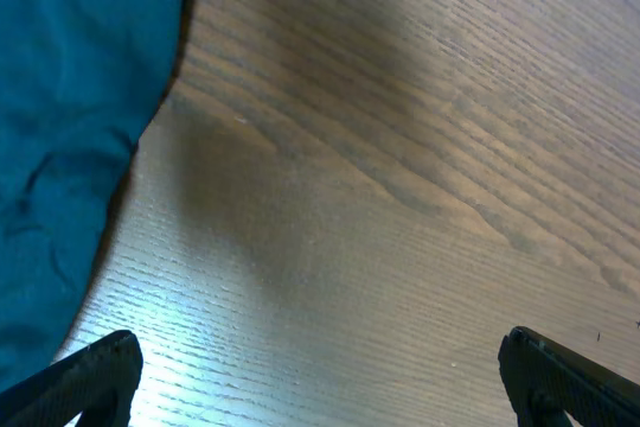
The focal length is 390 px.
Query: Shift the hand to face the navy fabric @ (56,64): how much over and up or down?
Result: 11.3 cm to the left; 5.8 cm up
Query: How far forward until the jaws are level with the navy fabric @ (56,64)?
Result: 10.3 cm
